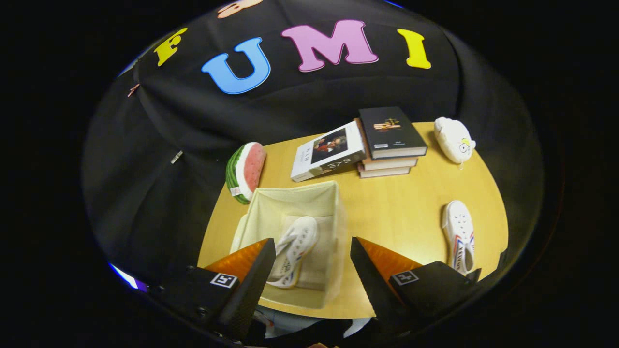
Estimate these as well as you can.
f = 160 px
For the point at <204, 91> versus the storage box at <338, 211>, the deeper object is the point at <204, 91>.
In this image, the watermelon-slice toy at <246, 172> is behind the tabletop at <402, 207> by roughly 14 centimetres.
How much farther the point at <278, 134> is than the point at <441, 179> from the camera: 40 centimetres.
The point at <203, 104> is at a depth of 58 centimetres.
